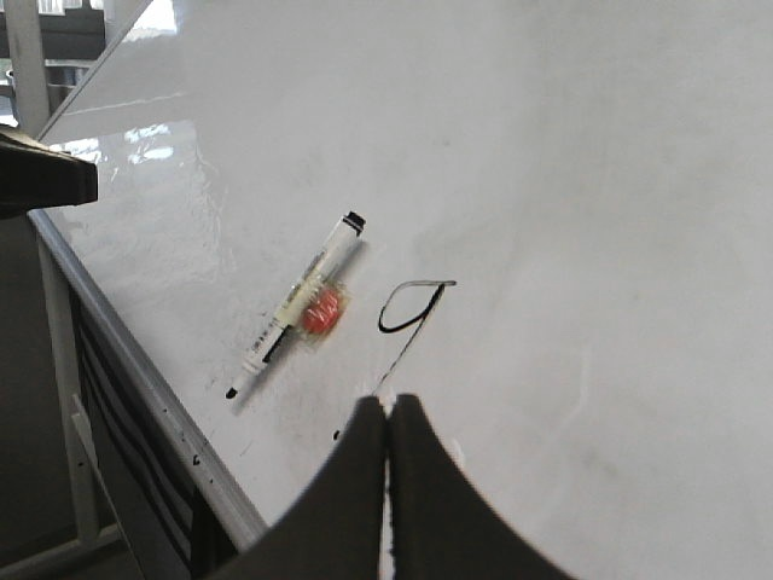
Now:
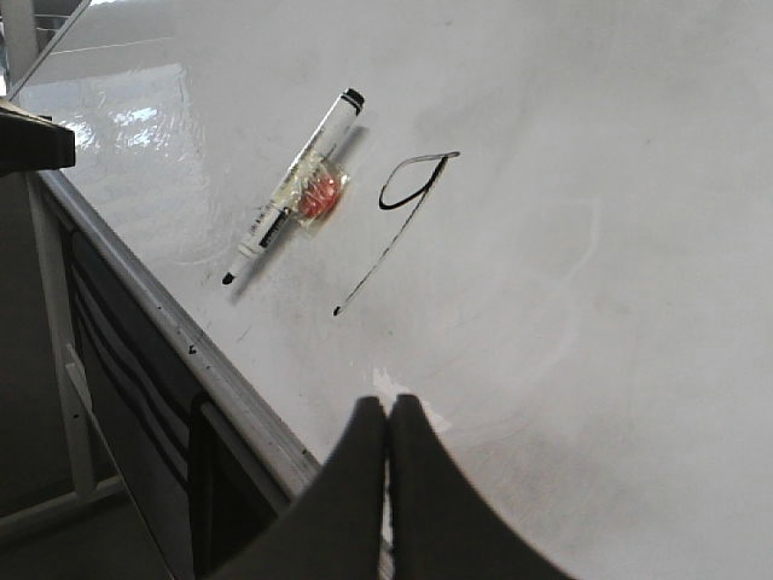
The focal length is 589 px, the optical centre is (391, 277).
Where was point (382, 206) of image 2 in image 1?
[381, 328]
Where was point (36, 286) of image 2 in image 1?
[44, 339]
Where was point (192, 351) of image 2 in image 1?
[196, 461]
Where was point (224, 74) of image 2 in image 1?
[232, 166]
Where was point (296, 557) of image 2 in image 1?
on the gripper
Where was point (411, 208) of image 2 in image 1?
[409, 334]
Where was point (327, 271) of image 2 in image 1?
[328, 391]
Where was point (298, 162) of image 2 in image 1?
[301, 282]
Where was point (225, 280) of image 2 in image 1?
[228, 395]
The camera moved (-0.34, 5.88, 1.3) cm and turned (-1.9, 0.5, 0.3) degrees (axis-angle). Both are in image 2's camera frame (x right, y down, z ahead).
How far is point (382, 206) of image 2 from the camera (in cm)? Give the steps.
Same point in image 1: (381, 328)
Lens distortion: small
Corrected for the turn = (381, 328) rotated by (1.9, -0.5, -0.3) degrees = (376, 308)
Shift in y = 308 − 206 = 102 px
Pixels from centre = 308 − 277 = 31 px
Depth = (focal length × move down − pixels from centre × move ahead) ÷ shift = (589 × 5.88 − 31 × 1.3) ÷ 102 = (3463.32 − 40.3) ÷ 102 = 3423.02 ÷ 102 = 33.6 cm
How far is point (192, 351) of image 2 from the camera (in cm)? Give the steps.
Same point in image 1: (196, 461)
Lens distortion: small
Corrected for the turn = (196, 461) rotated by (1.9, -0.5, -0.3) degrees = (193, 441)
Shift in y = 441 − 351 = 90 px
Pixels from centre = 441 − 277 = 164 px
Depth = (focal length × move down − pixels from centre × move ahead) ÷ shift = (589 × 5.88 − 164 × 1.3) ÷ 90 = (3463.32 − 213.2) ÷ 90 = 3250.12 ÷ 90 = 36.1 cm
